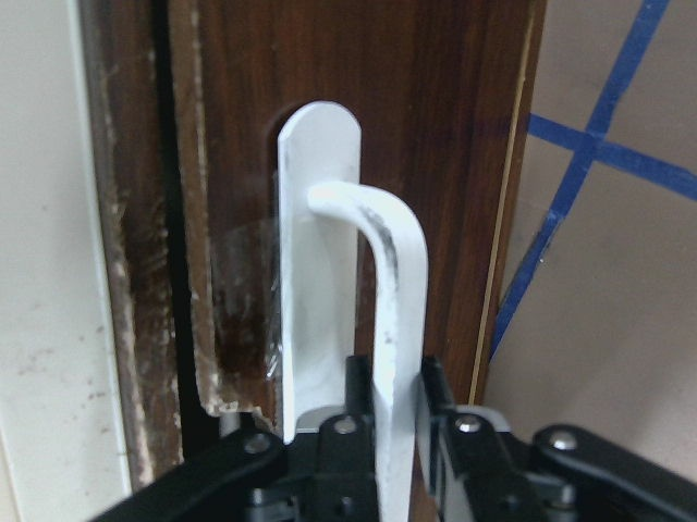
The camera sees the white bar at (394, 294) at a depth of 12.7 centimetres.
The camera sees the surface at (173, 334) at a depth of 13.5 centimetres.
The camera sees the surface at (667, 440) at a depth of 24.2 centimetres.
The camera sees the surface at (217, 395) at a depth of 13.8 centimetres.
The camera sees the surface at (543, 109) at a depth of 24.7 centimetres.
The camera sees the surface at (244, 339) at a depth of 13.9 centimetres.
